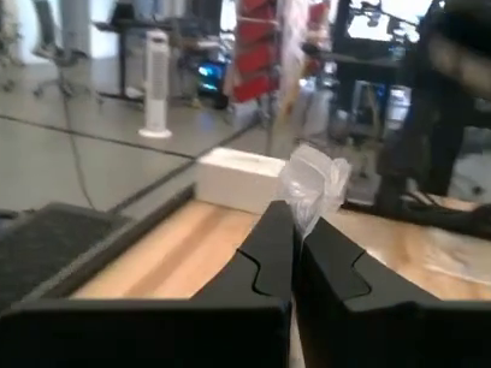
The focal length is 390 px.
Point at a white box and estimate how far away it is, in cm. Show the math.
Location: (236, 185)
Opposite edges: (232, 207), (244, 151)
Size in the image = sqrt((244 - 232)^2 + (207 - 151)^2) = 57 px
Physical size ≈ 11.0 cm
Distance = focal length * physical size / size in the image = 390 * 11.0 / 57 = 75.3 cm
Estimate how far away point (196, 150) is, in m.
3.21
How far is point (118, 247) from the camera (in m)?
0.55
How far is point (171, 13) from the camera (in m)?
4.21
